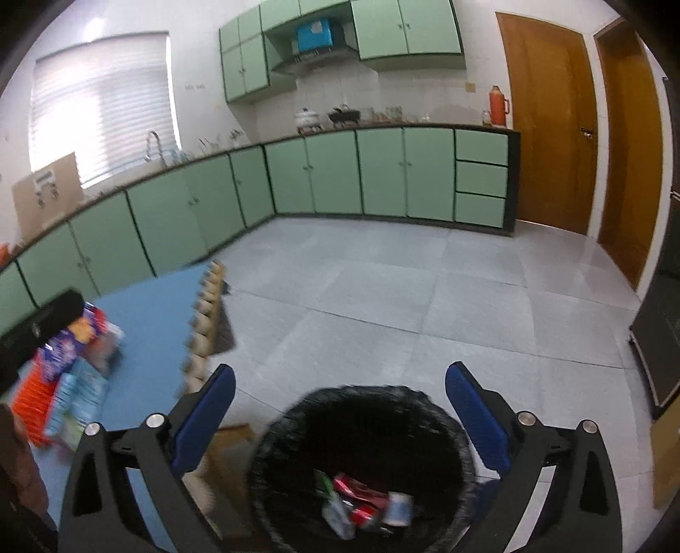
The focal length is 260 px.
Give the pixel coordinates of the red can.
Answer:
(364,514)

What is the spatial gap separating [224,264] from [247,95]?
1.841 meters

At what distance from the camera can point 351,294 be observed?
4.081 feet

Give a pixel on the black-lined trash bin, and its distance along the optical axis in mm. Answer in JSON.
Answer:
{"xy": [361, 430], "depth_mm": 434}

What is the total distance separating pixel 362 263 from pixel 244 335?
2.511 ft

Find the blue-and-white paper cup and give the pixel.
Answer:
(400,513)

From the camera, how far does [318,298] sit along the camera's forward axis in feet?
4.085

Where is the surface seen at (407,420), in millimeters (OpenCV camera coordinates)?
(112, 217, 385)

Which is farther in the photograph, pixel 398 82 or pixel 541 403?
pixel 398 82

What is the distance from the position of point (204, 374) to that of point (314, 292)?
3.461ft

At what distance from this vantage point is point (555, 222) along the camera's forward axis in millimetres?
1732

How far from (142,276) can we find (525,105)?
321.9 centimetres

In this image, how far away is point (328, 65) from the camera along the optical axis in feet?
5.962

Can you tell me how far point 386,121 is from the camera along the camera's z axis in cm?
168.4

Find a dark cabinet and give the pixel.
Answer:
(663, 332)

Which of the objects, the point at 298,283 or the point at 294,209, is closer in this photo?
the point at 298,283

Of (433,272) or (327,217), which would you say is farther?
(327,217)

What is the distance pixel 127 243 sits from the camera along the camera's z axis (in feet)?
4.045

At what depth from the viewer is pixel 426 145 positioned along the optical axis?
154.9cm

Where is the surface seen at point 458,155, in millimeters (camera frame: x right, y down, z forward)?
(805, -914, 1484)

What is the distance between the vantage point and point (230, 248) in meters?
2.016
